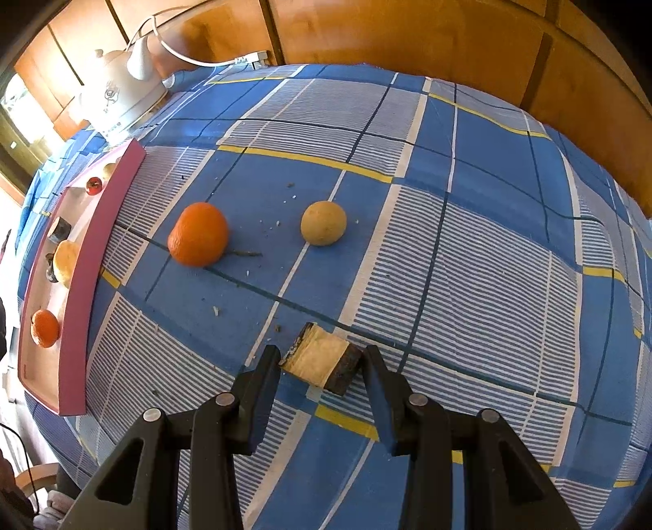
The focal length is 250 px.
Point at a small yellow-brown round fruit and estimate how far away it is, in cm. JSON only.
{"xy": [324, 217], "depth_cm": 13.6}
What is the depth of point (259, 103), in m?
0.222
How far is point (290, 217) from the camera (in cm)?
16.2
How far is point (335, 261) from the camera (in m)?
0.147
